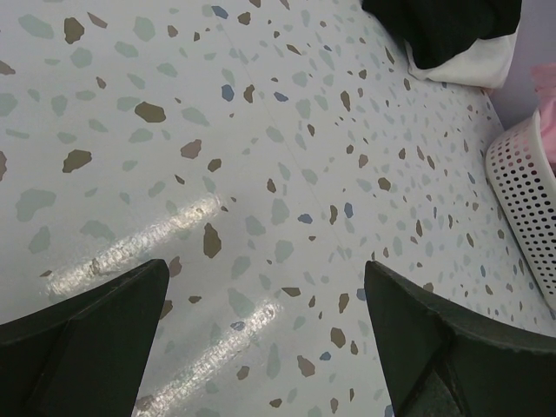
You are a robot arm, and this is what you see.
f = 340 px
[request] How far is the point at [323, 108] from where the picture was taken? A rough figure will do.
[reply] The point at [323, 108] sits about 0.35 m away.
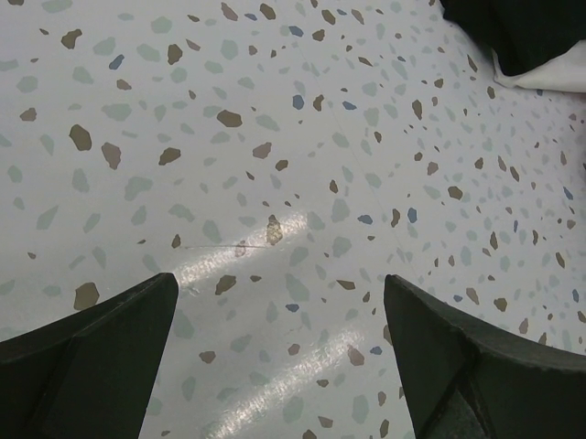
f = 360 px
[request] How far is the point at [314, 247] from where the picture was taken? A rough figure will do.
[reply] The point at [314, 247] sits about 0.30 m away.
